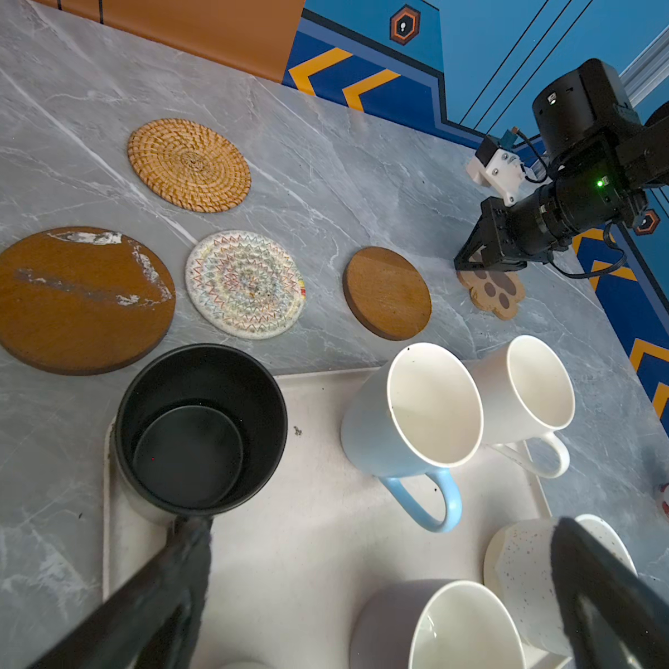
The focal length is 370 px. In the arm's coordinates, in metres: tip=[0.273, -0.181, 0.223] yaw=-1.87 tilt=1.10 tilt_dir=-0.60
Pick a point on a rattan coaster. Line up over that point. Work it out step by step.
Rattan coaster: pixel (186, 161)
Where the gripper would land: (219, 568)
Gap right in the picture: about -0.098 m
Gap up in the picture: about 0.318 m
Picture right, in the arm's axes = (cos(yaw), sin(yaw)) = (cos(-1.87), sin(-1.87)) = (-0.295, -0.956)
Picture up, in the arm's axes = (-sin(yaw), cos(yaw)) = (0.956, -0.295)
Move = gap right * picture right + gap up * picture up = -0.098 * (-0.295, -0.956) + 0.318 * (0.956, -0.295) = (0.333, 0.000) m
Goal = tip + move = (0.273, -0.181) + (0.333, 0.000) = (0.606, -0.181) m
Distance to move = sqrt(0.333^2 + 0.000^2) = 0.333 m
Lined up before the move (within 0.02 m)? 0.333 >= 0.02, so no
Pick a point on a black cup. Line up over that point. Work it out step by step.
Black cup: pixel (201, 426)
Where the gripper would land: (219, 568)
Gap right in the picture: about -0.031 m
Gap up in the picture: about 0.083 m
Picture right, in the arm's axes = (cos(yaw), sin(yaw)) = (cos(-1.87), sin(-1.87)) = (-0.295, -0.956)
Picture up, in the arm's axes = (-sin(yaw), cos(yaw)) = (0.956, -0.295)
Move = gap right * picture right + gap up * picture up = -0.031 * (-0.295, -0.956) + 0.083 * (0.956, -0.295) = (0.088, 0.005) m
Goal = tip + move = (0.273, -0.181) + (0.088, 0.005) = (0.361, -0.176) m
Distance to move = sqrt(0.088^2 + 0.005^2) = 0.088 m
Lined up before the move (within 0.02 m)? 0.088 >= 0.02, so no
